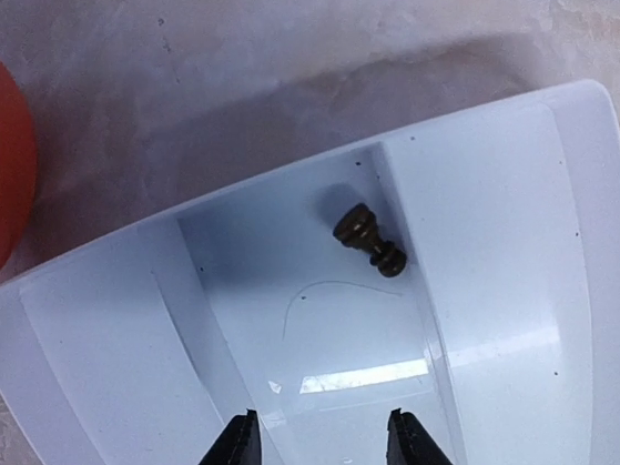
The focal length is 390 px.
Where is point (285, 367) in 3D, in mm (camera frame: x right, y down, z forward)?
(-10, 56, 155)

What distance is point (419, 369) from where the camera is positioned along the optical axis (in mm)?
153

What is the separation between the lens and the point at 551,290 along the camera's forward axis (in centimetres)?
14.6

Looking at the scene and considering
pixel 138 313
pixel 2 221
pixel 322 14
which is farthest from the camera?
pixel 138 313

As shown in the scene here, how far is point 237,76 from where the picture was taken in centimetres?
14.0

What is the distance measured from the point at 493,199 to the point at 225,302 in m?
0.114

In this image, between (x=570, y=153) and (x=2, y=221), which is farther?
(x=570, y=153)

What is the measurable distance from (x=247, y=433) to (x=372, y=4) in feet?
0.492

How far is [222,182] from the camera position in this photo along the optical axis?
5.77 inches

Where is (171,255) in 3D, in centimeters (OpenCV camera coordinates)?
(-5.6, 0.9, 15.1)

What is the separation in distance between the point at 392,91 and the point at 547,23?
0.262 ft

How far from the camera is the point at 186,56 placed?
14.0cm

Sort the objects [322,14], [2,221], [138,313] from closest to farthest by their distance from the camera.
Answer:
[2,221]
[322,14]
[138,313]

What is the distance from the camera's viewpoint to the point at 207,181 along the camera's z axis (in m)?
0.147

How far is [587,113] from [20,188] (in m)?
0.229

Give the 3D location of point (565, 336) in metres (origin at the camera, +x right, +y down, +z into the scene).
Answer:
(0.116, 0.047, 0.148)

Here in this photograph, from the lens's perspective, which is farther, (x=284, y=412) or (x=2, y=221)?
(x=284, y=412)

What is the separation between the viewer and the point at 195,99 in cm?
14.2

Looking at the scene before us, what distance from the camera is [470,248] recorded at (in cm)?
14.5

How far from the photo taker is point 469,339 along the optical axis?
150 millimetres

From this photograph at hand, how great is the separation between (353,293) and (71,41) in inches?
6.56

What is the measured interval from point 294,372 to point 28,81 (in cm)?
18.3

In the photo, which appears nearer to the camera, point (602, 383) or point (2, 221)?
point (2, 221)
